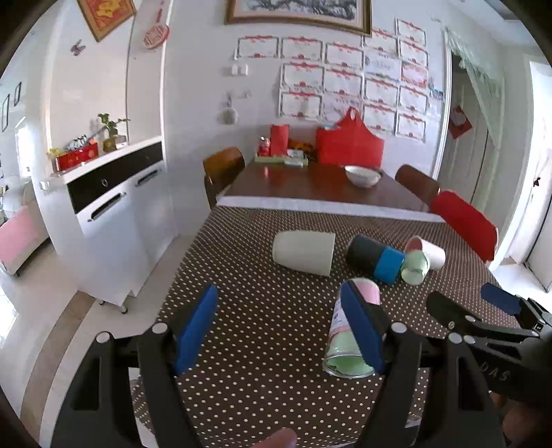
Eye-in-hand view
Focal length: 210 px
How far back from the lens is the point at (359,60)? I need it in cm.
I'd estimate 101.1 cm.
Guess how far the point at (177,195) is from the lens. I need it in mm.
About 1583 mm.
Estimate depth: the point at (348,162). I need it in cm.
The camera is 120.1 cm from the point at (348,162).
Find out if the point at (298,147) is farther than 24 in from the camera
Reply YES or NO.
YES
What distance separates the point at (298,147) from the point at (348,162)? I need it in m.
I'd say 0.324 m.
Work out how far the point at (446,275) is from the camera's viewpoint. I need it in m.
Its depth is about 0.392 m.
